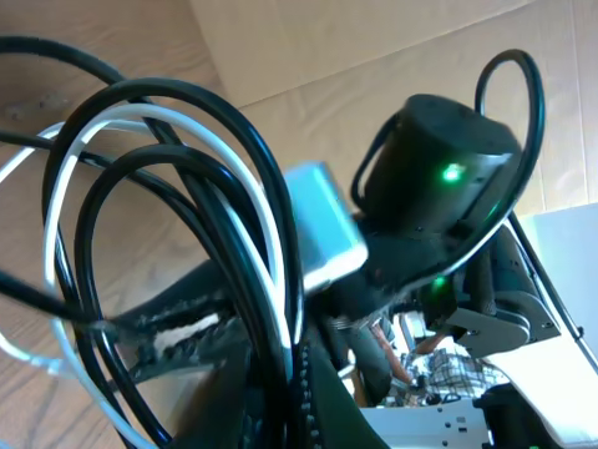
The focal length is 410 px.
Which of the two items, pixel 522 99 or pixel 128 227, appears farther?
pixel 522 99

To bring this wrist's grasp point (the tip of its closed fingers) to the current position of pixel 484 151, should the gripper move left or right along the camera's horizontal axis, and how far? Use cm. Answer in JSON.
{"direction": "right", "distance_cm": 9.0}

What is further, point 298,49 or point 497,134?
point 298,49

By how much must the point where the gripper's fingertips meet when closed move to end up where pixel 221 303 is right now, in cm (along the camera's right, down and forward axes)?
(-2.8, 0.0, 7.9)

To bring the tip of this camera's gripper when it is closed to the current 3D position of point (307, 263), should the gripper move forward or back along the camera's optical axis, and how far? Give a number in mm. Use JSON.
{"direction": "forward", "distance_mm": 40}

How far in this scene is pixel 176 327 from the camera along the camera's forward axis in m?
0.170

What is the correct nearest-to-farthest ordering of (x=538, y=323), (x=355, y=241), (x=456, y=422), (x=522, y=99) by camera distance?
(x=355, y=241), (x=538, y=323), (x=456, y=422), (x=522, y=99)

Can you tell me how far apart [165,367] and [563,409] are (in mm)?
325

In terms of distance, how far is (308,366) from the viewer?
0.269ft

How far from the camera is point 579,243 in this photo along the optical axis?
3.493 metres

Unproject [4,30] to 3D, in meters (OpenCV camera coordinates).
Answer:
(-0.300, -0.197, 0.395)

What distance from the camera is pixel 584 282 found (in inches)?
142.20

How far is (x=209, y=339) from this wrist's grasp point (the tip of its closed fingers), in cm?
8.4

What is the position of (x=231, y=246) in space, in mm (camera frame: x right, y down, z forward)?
(-15, 5, 86)

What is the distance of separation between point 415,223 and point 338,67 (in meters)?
0.696

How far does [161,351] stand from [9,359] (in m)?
0.258

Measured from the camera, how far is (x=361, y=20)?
78.4 centimetres

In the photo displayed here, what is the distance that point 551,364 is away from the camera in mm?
296

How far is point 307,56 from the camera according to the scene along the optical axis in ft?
2.727

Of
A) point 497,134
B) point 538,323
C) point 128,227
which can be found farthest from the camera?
point 128,227

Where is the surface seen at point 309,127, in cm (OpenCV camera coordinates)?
(2.2, -21.2, 89.4)

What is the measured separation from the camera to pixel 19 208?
14.56 inches

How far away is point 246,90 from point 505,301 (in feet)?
2.504

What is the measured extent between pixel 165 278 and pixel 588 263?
157.64 inches

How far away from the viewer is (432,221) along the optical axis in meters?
0.210

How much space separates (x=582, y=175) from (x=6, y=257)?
97.5 centimetres

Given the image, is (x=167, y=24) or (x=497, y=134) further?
(x=167, y=24)
